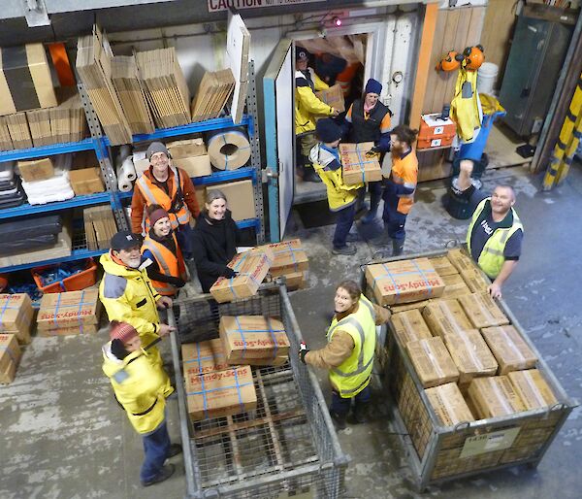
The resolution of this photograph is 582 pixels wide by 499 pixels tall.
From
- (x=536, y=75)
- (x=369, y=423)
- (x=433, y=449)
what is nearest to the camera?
(x=433, y=449)

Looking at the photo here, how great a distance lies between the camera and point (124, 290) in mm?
4480

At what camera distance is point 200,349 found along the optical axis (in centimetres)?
514

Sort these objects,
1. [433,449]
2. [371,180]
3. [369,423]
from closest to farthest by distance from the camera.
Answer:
[433,449] < [369,423] < [371,180]

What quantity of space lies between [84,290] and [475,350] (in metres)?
4.35

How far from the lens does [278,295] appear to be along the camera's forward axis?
5.21 metres

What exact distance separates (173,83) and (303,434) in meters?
3.68

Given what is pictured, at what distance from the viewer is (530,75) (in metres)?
8.67

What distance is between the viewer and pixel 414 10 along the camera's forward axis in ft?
21.1

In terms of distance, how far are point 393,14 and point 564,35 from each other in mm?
3088

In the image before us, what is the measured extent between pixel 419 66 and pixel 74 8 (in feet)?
13.4

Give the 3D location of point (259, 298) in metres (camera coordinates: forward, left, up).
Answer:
(5.21, 0.31, -0.48)

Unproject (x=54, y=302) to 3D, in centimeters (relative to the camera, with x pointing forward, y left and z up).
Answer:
(604, 269, -60)

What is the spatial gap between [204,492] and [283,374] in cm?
185

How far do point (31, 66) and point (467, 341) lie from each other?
476 cm

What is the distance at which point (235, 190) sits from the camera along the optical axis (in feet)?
21.0

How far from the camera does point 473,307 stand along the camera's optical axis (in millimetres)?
4941

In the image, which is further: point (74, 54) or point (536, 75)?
point (536, 75)

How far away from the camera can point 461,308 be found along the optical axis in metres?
4.98

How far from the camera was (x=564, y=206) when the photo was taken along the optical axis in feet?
25.6

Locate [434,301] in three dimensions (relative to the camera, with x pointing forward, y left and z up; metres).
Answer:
(5.05, -1.36, -0.49)

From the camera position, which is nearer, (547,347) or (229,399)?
(229,399)

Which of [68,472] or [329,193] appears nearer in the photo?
[68,472]
